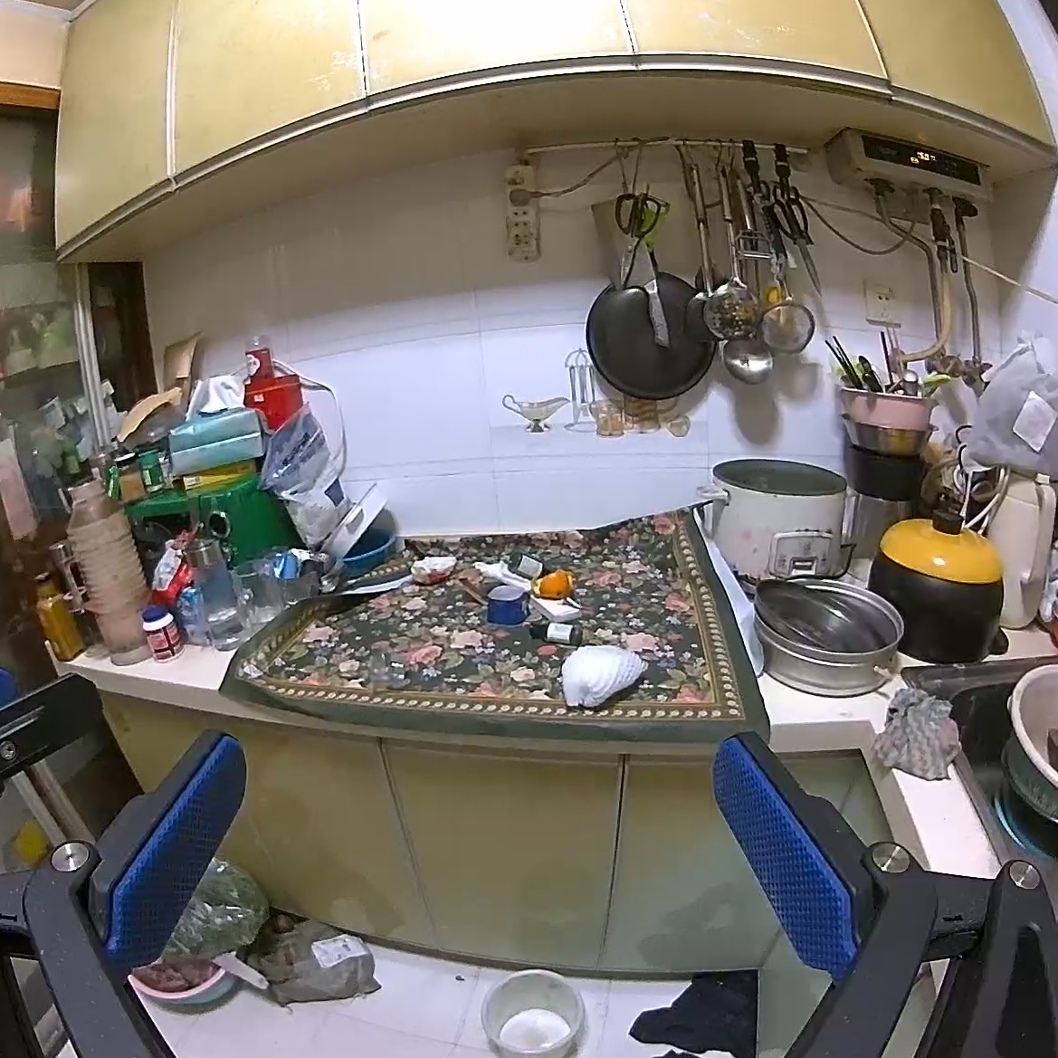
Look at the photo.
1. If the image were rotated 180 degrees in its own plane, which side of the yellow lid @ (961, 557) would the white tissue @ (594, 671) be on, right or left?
Right
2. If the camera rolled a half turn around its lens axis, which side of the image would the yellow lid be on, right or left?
Left
